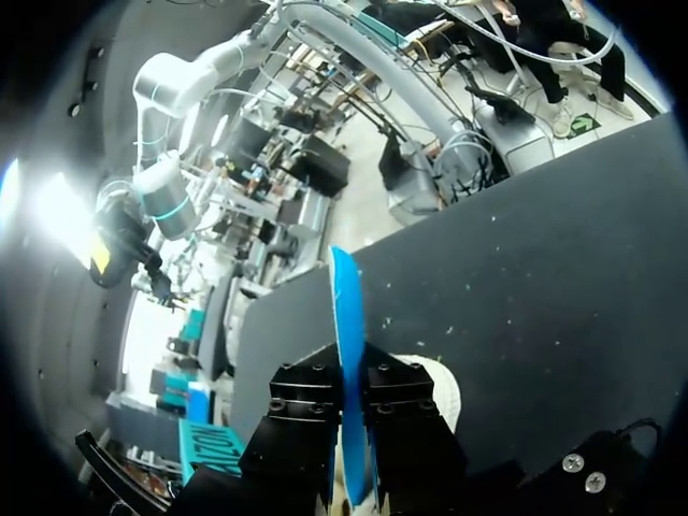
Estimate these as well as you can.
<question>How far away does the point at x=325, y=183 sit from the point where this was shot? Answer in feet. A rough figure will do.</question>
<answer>approx. 7 feet</answer>
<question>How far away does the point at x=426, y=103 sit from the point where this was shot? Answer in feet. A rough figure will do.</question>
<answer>approx. 2 feet</answer>
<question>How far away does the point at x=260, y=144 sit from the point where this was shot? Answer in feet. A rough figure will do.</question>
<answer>approx. 6 feet</answer>
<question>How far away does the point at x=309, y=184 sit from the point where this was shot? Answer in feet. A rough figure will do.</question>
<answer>approx. 7 feet</answer>
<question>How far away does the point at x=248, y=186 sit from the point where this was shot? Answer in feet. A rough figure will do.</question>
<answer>approx. 7 feet</answer>
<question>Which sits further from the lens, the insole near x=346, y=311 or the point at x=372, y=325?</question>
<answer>the point at x=372, y=325</answer>
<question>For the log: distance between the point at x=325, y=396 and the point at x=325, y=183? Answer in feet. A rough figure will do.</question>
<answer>approx. 7 feet</answer>
